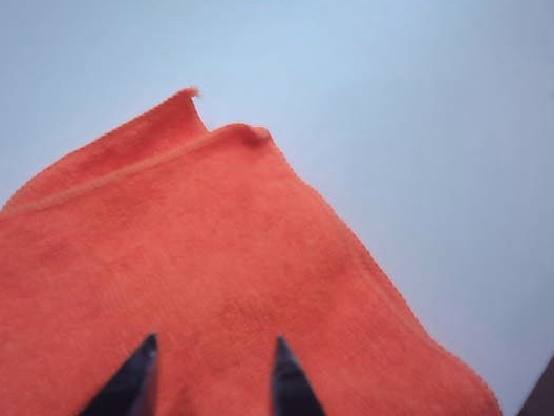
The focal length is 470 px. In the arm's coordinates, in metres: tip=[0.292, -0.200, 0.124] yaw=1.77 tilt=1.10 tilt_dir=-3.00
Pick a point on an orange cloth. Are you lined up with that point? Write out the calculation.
Orange cloth: at (174, 229)
Going straight down, the gripper lands at: (203, 407)
Gap right in the picture ≈ -0.018 m
Gap up in the picture ≈ 0.066 m
Picture right, in the arm's axes = (cos(yaw), sin(yaw)) = (cos(1.77), sin(1.77)) = (-0.198, 0.980)
Picture up, in the arm's axes = (-sin(yaw), cos(yaw)) = (-0.980, -0.198)
Move = gap right * picture right + gap up * picture up = -0.018 * (-0.198, 0.980) + 0.066 * (-0.980, -0.198) = (-0.061, -0.031) m
Target = tip + move = (0.292, -0.200) + (-0.061, -0.031) = (0.231, -0.231) m
Length of the move = sqrt((-0.061)^2 + (-0.031)^2) = 0.068 m
Lined up (within 0.02 m)? 0.068 >= 0.02, so no
